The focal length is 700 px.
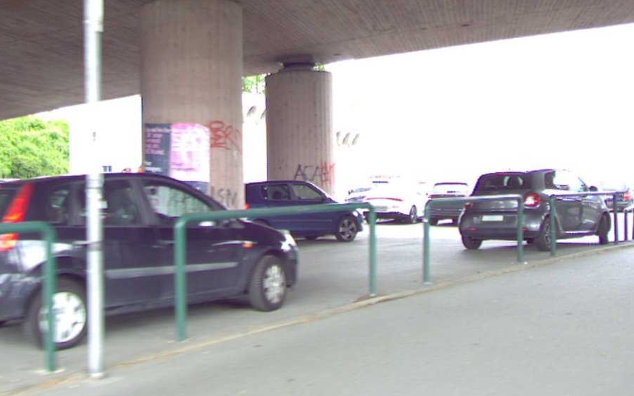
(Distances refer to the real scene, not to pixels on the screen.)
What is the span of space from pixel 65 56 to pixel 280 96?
233 inches

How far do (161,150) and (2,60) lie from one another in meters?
7.98

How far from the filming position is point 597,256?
480 inches

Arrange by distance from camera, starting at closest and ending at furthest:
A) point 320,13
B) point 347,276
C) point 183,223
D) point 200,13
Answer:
point 183,223, point 347,276, point 200,13, point 320,13

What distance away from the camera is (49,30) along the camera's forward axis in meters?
15.1

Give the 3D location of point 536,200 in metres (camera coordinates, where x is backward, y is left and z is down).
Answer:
(-13.65, -3.84, 0.03)

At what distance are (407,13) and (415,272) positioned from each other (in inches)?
319

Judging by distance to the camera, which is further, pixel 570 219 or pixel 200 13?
pixel 570 219

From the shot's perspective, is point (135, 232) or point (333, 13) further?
point (333, 13)

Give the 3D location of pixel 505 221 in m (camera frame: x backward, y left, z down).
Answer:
(-13.82, -3.37, 0.39)

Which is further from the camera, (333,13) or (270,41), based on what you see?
(270,41)

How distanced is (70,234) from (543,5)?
14119 mm

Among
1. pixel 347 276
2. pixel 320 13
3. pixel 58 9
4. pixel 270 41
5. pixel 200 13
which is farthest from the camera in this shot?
pixel 270 41

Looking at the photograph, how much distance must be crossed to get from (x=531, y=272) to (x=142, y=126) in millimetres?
6903

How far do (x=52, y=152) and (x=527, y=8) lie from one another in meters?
61.5

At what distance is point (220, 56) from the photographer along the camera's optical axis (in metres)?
12.4

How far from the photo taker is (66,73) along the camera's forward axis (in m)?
19.5

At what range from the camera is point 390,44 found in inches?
760

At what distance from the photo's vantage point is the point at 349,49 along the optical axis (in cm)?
1959

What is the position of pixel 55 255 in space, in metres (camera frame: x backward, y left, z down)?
(-5.49, 2.13, 0.46)

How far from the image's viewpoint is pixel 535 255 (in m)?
12.1

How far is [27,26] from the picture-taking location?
1472 cm

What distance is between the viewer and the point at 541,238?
1360 centimetres
